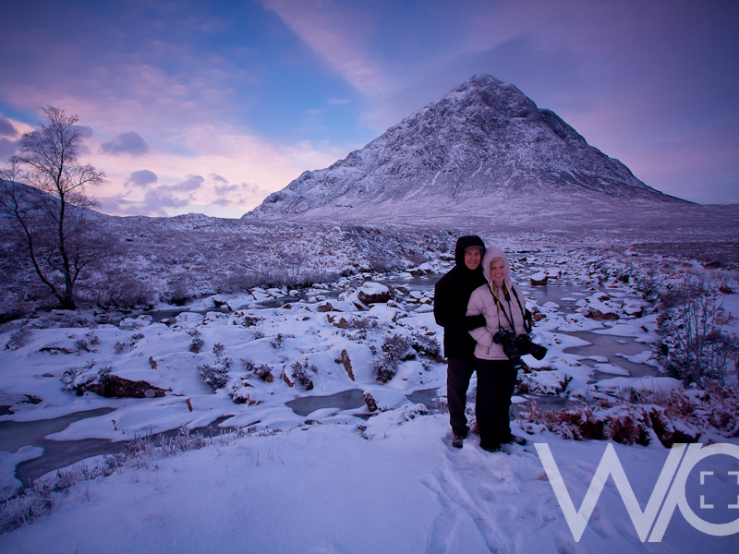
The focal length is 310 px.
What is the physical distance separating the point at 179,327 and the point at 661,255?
2380 centimetres

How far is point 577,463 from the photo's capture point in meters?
2.83

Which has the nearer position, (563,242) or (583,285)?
(583,285)

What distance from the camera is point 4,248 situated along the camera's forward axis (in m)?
14.5

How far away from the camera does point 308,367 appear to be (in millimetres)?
6380

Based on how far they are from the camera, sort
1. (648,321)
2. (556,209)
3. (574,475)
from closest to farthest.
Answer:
(574,475), (648,321), (556,209)

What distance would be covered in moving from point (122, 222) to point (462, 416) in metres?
35.4

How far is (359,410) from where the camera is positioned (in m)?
5.25

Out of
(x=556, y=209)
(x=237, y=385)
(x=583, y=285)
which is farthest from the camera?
(x=556, y=209)

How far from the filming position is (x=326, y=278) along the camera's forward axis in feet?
57.5

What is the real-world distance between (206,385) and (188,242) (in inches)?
813

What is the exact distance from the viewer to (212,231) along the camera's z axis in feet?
92.7

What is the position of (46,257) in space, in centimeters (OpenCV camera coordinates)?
(-1180, -72, 1096)

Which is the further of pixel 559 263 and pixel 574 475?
pixel 559 263

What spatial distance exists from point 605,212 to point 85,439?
75810 millimetres

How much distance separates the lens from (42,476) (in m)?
3.33

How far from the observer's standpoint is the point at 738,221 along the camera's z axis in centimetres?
4366

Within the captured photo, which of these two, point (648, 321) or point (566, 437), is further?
point (648, 321)

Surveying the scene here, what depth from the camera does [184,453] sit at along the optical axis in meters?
3.11

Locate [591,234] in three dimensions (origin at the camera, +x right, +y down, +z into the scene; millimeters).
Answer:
(26226, -4987, 38603)

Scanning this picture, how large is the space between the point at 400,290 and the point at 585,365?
28.1 feet

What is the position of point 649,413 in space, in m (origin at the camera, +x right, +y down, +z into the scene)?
(2.85, 1.40, 3.35)

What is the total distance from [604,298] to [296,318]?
10885mm
